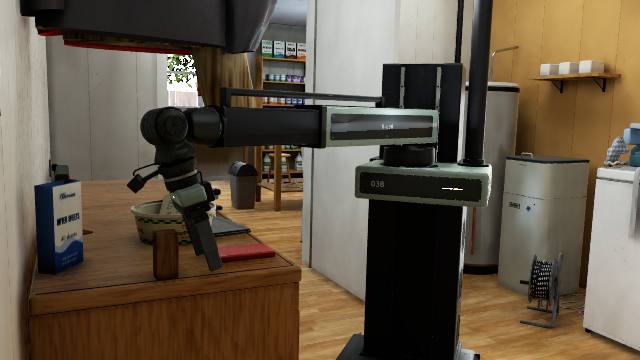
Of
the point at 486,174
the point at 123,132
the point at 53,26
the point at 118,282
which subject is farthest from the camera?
the point at 123,132

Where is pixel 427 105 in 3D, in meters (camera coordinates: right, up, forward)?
(0.325, 0.225, 1.595)

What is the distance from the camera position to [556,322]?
108.46 inches

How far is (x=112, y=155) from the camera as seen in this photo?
2974 mm

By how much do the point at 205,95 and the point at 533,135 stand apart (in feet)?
9.366

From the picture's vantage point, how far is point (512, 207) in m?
3.205

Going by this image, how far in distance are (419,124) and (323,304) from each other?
1749mm

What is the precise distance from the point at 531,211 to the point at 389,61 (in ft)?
4.108

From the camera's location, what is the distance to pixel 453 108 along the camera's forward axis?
5.155ft

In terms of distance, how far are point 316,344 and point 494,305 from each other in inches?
45.16

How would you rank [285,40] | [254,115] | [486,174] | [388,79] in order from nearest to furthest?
[254,115], [486,174], [388,79], [285,40]

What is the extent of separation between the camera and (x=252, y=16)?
4.147 feet

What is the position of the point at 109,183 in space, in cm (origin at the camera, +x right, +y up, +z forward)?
(-83.6, -1.4, 209.4)

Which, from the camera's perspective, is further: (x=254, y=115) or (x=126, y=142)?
(x=126, y=142)

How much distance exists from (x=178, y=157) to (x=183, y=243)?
300 millimetres

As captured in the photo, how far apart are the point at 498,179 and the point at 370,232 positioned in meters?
2.047

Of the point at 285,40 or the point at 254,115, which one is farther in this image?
the point at 285,40

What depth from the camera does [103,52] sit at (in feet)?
9.474

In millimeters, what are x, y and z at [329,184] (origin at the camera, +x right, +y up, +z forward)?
(60, -28, 3304)

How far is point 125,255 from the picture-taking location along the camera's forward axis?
3.545 ft

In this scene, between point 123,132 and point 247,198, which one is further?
point 247,198

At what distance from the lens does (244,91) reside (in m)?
1.050

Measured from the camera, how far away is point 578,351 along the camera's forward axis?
7.934 feet
